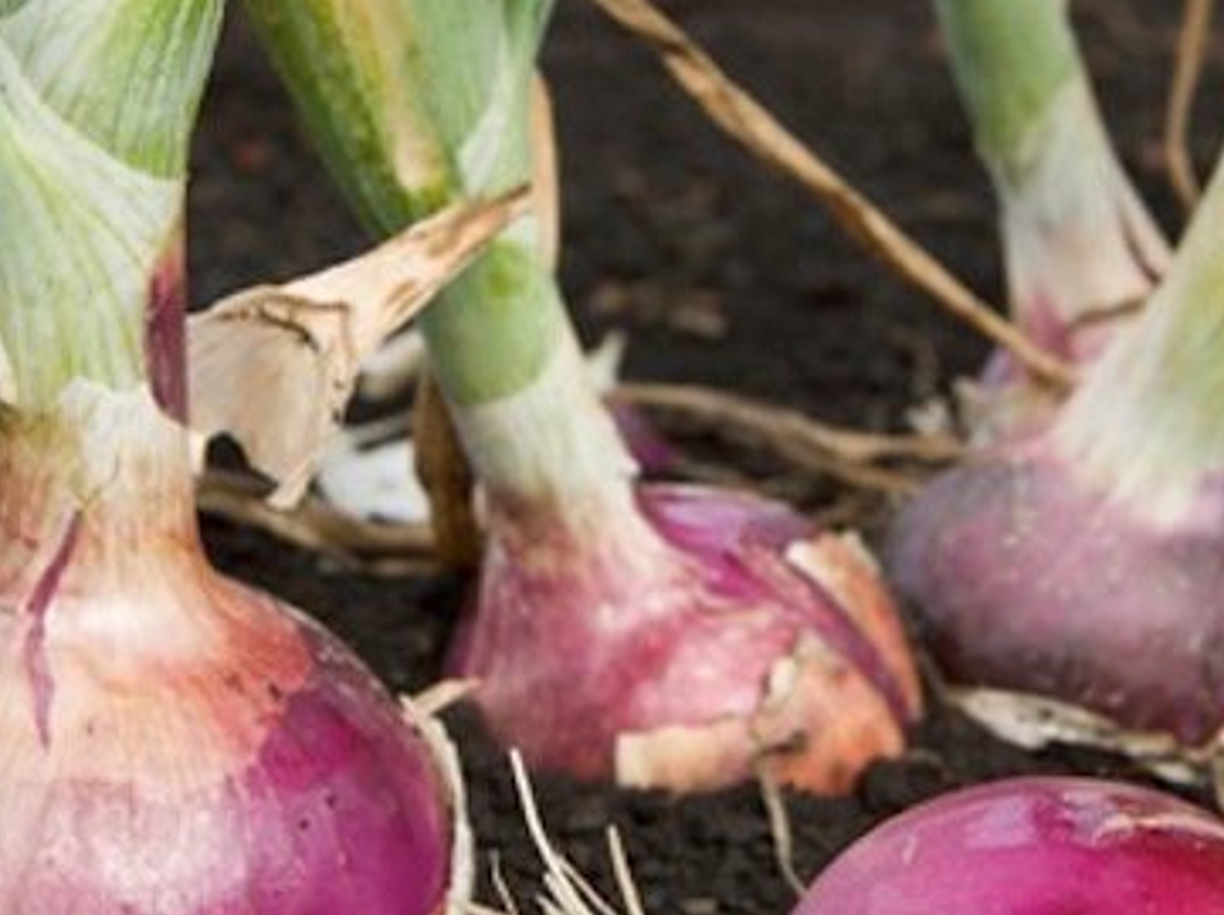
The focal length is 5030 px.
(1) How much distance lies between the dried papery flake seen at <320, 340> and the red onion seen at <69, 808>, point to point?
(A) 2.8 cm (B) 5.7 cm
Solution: (B) 5.7 cm
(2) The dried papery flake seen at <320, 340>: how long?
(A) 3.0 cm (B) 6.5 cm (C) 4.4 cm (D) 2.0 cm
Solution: (C) 4.4 cm
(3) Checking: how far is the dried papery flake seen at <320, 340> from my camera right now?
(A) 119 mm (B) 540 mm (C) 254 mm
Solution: (B) 540 mm
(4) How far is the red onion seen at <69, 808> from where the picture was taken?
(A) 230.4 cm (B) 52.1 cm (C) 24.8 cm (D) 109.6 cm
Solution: (B) 52.1 cm
